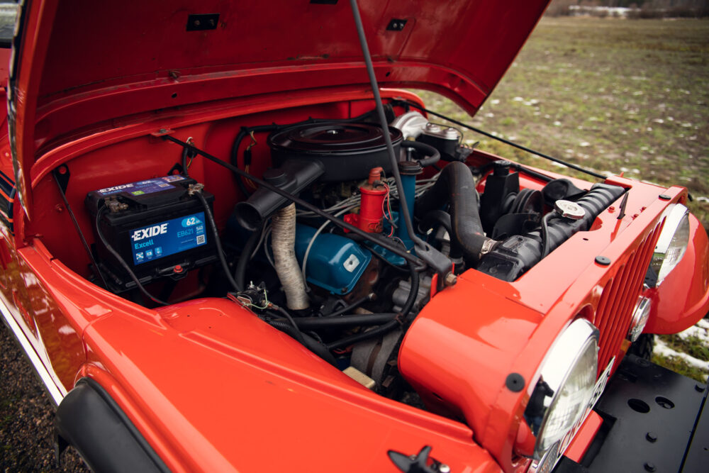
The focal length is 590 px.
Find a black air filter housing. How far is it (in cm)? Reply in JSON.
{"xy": [335, 148], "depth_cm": 126.8}
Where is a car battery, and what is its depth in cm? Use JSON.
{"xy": [150, 230], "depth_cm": 111.8}
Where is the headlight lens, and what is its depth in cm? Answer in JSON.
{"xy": [563, 384], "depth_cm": 78.7}
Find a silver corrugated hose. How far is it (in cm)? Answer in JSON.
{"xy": [288, 257], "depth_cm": 124.8}
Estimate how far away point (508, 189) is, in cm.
141.7
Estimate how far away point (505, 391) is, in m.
0.786
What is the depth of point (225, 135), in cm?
139.8
